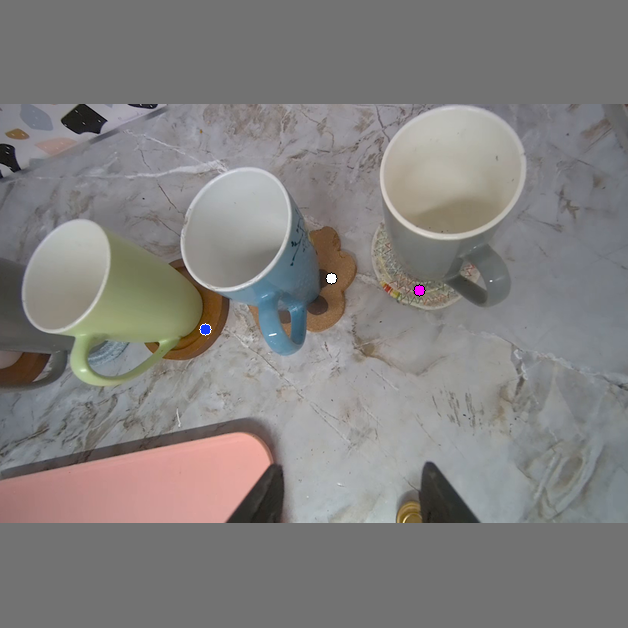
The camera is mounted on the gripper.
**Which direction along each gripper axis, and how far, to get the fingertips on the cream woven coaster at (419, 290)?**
2.6 inches right, 0.4 inches up and 6.7 inches forward in the gripper frame.

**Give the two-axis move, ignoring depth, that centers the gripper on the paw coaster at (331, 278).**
0.7 inches left and 0.6 inches up, then it's aligned.

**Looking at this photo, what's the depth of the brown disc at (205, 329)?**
It's about 10.8 inches away.

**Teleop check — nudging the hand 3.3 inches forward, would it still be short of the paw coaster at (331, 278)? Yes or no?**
yes

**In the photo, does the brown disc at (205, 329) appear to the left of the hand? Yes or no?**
yes

